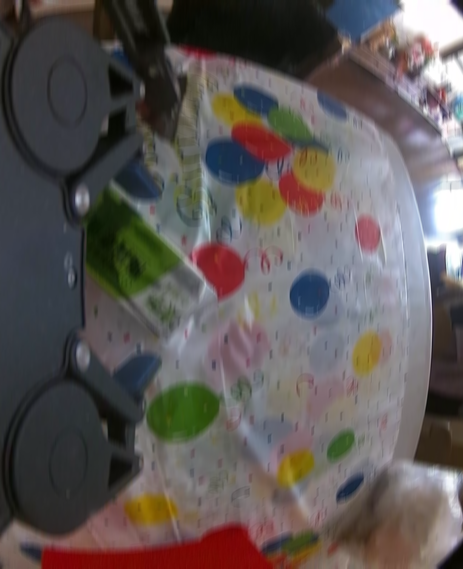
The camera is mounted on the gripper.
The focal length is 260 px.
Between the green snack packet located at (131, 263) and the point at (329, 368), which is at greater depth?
point at (329, 368)
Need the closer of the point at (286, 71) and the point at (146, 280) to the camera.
point at (146, 280)
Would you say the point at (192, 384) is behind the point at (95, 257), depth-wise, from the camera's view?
Yes
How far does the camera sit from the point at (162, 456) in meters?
0.157
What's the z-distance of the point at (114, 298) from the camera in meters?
0.142
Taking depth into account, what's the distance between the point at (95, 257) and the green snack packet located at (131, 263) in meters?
0.021
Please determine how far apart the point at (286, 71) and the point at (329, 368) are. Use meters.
0.515
